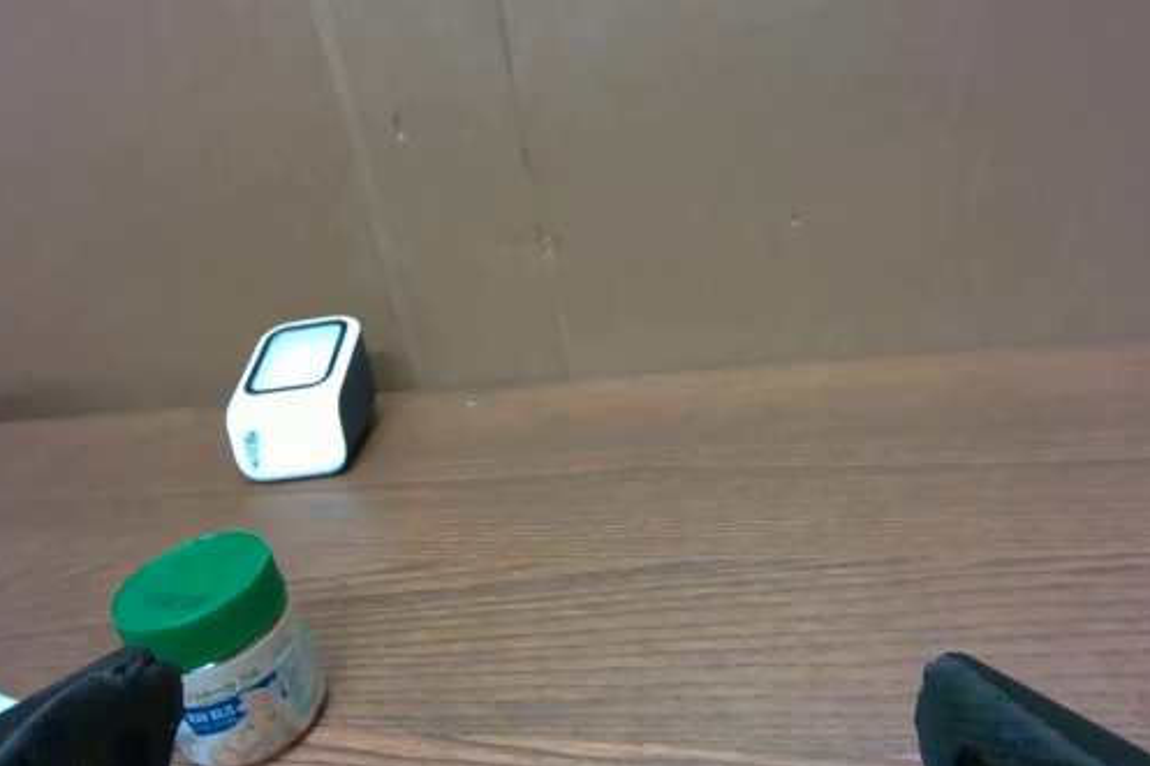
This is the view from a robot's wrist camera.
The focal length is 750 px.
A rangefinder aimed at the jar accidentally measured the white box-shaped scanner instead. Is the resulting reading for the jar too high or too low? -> too high
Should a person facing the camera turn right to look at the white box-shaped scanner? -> yes
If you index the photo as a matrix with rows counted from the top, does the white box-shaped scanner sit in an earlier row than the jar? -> yes
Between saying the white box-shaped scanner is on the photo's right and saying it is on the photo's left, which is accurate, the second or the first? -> the second
